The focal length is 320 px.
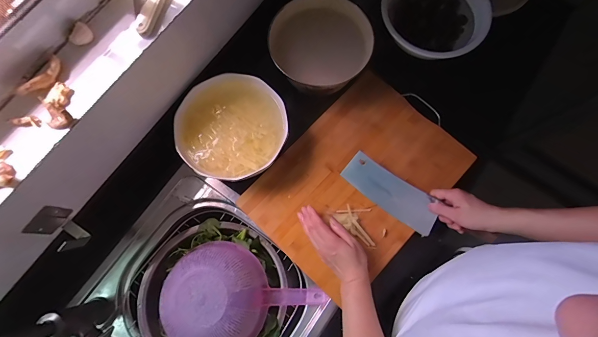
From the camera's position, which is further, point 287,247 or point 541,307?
point 287,247

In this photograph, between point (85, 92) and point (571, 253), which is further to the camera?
point (85, 92)

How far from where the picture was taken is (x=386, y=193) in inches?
23.92

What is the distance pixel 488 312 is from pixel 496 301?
1.6 cm

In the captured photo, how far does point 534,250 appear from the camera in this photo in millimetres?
339

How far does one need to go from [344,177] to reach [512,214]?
282 mm

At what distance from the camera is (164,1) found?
0.47 metres

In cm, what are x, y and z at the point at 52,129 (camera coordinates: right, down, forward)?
(-34.0, -5.3, 43.7)

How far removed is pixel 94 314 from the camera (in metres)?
0.58

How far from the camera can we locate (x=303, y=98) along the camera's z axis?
696 millimetres

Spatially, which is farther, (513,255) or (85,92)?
(85,92)

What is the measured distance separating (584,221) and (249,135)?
531 millimetres

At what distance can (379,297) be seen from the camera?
60.5 cm

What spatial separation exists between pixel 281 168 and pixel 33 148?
15.37 inches

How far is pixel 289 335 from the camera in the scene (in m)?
0.60

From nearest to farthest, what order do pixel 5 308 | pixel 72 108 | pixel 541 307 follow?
pixel 541 307 → pixel 72 108 → pixel 5 308

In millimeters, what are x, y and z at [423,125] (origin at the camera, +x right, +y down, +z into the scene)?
(253, -86, 642)

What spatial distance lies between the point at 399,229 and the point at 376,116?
9.07 inches

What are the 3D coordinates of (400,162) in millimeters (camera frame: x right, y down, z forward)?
(208, -13, 649)

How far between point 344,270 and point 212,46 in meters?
0.49

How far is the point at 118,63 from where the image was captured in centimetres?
46.4

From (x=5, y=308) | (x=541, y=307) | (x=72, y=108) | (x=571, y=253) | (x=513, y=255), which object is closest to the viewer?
(x=541, y=307)

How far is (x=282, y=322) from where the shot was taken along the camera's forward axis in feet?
2.06
